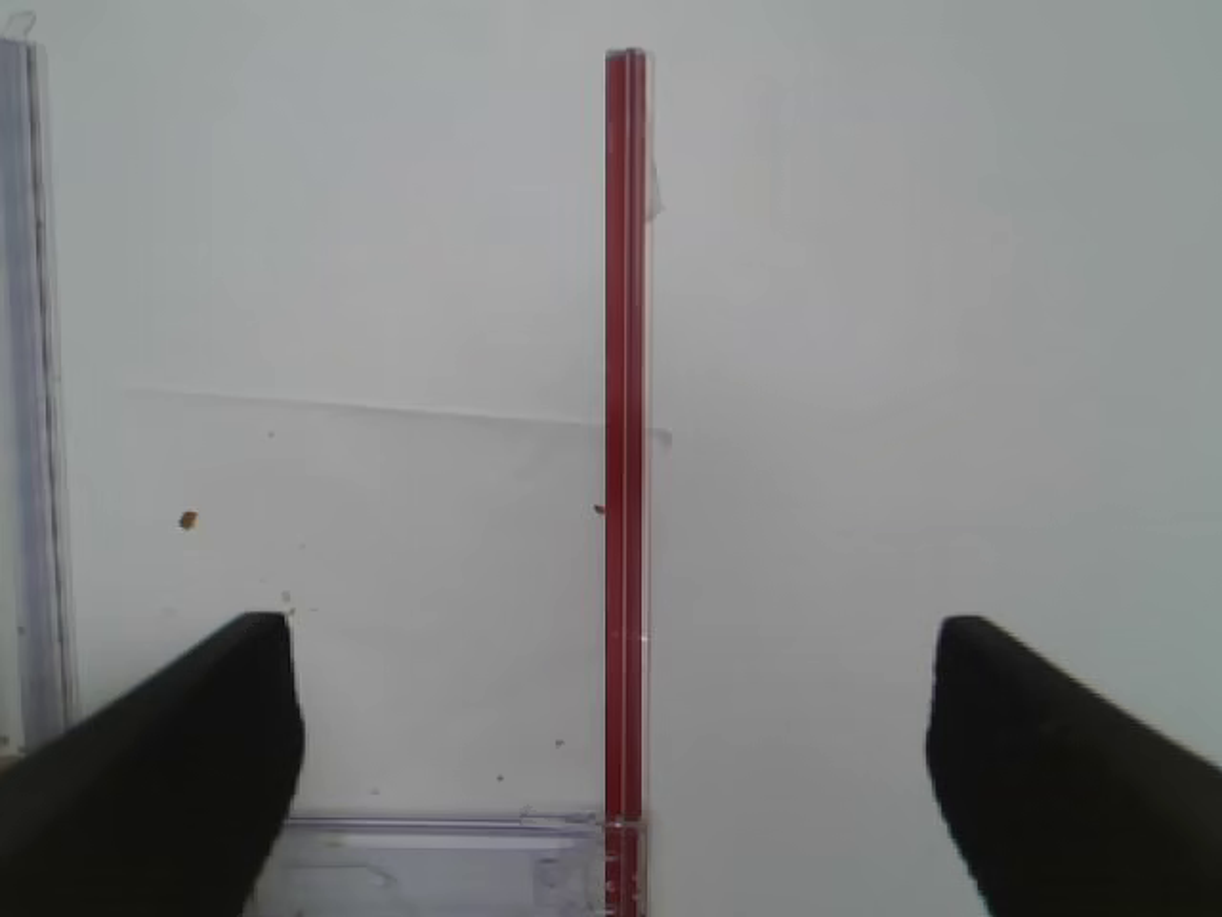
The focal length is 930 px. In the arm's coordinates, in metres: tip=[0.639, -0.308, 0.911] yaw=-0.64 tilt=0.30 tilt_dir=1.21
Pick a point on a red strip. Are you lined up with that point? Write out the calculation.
Red strip: pixel (627, 440)
Spot straight below the gripper: (653, 500)
Gap right in the picture ≈ -0.008 m
Gap up in the picture ≈ 0.017 m
Picture right, in the arm's axes = (cos(yaw), sin(yaw)) = (cos(-0.64), sin(-0.64)) = (0.802, -0.597)
Picture up, in the arm's axes = (-sin(yaw), cos(yaw)) = (0.597, 0.802)
Move = gap right × picture right + gap up × picture up = -0.008 × (0.802, -0.597) + 0.017 × (0.597, 0.802) = (0.004, 0.018) m
Target = tip + move = (0.639, -0.308) + (0.004, 0.018) = (0.643, -0.290) m
Distance to move = √(0.004² + 0.018²) = 0.018 m
Lined up (within 0.02 m)? 0.018 < 0.02, so yes
